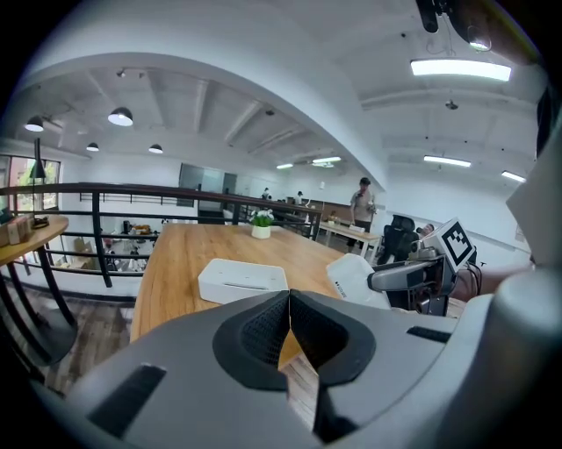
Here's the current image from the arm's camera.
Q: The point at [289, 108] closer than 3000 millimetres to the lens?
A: yes
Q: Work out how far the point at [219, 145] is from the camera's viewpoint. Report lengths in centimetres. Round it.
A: 529 centimetres
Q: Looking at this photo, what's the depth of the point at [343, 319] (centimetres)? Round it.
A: 6 centimetres
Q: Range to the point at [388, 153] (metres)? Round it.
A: 3.42 metres
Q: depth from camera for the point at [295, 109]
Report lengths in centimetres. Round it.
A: 130 centimetres
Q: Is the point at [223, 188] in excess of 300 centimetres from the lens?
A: yes
